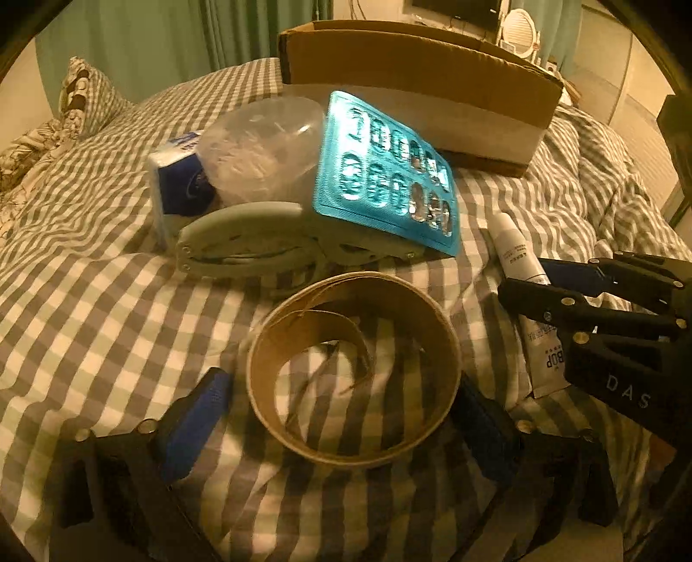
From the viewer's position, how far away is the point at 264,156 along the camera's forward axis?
109 mm

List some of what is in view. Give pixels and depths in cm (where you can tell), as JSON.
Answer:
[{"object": "tube", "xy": [514, 250], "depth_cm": 13.4}, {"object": "clear plastic bag", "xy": [264, 146]}, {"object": "brown cardboard tape ring", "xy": [353, 368]}, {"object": "teal pill blister pack", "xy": [384, 172], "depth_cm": 11.5}, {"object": "blue-and-white packet", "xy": [181, 182], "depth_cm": 11.5}]

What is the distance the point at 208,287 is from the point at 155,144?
234 mm

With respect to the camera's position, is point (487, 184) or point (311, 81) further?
point (487, 184)

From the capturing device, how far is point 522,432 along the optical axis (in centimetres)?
6.1

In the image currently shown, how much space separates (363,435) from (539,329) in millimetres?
108

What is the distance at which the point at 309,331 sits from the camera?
0.401ft

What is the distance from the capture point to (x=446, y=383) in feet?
0.325

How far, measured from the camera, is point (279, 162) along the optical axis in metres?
0.108

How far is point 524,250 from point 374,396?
12.2cm

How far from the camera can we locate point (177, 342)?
114 mm

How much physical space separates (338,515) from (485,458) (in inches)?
2.34

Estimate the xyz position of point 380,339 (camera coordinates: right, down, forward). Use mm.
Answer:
(21, 20, 123)

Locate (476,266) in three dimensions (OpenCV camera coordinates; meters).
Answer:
(0.082, -0.018, 0.139)

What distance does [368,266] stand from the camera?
14.3 cm

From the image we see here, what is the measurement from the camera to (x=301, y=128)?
0.356 feet

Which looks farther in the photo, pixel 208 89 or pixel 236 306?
pixel 208 89

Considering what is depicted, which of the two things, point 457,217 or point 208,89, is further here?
point 208,89
